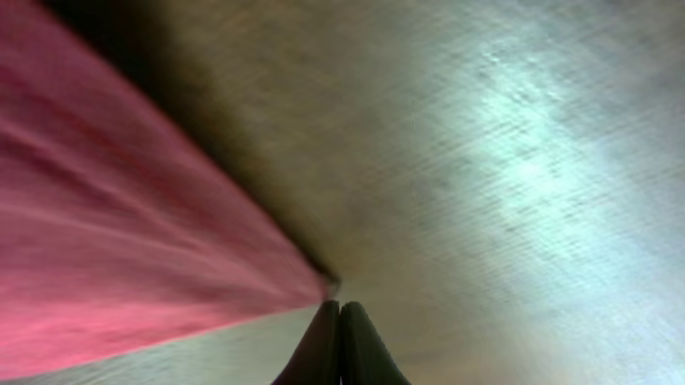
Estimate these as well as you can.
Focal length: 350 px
Q1. i need the depth for the spot at (70, 19)
A) 82 mm B) 48 mm C) 140 mm
A1. B

Q2. What's the range from the camera to the spot at (481, 366)?
A) 154 mm B) 315 mm
A2. A

Q3. Which object, the spot at (670, 210) or the spot at (583, 341), has more distance to the camera?
A) the spot at (583, 341) B) the spot at (670, 210)
A3. A

Q4. Would you say the spot at (321, 213) sits under 120 mm away from the camera?
A) No B) Yes
A4. B

Q5. Where along the depth axis is the spot at (101, 191), counting from the camera?
A) 64 mm B) 41 mm
A5. A

Q6. What distance separates the spot at (329, 317) from the camera?
A) 81 mm B) 41 mm
A6. A

Q7. If you measured straight from the spot at (70, 19) to the spot at (583, 341) with a ruler, what would you get?
A) 414 mm B) 862 mm C) 199 mm
A7. C

